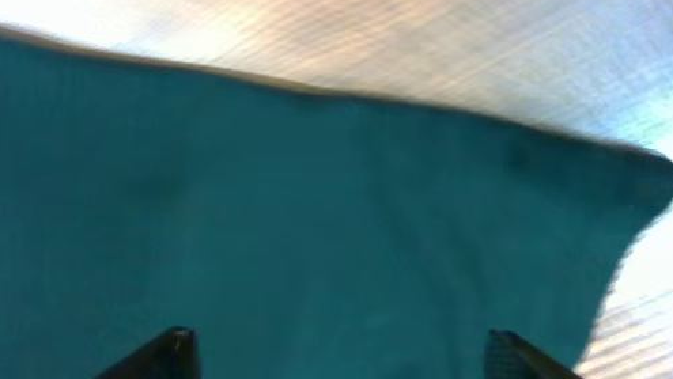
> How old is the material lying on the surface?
I can't tell its age from a photo.
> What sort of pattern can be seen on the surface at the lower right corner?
It has thin brownish stripes running across a pale background.
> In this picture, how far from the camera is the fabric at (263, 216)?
0.21 m.
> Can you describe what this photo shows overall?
A dark teal piece of fabric lies spread over a pale, shiny surface that looks like wood. Two dark gripper tips poke in at the bottom edge, and the whole picture is rather blurry.
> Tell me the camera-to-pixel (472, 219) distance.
0.20 m.
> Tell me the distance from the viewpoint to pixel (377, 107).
0.19 m.
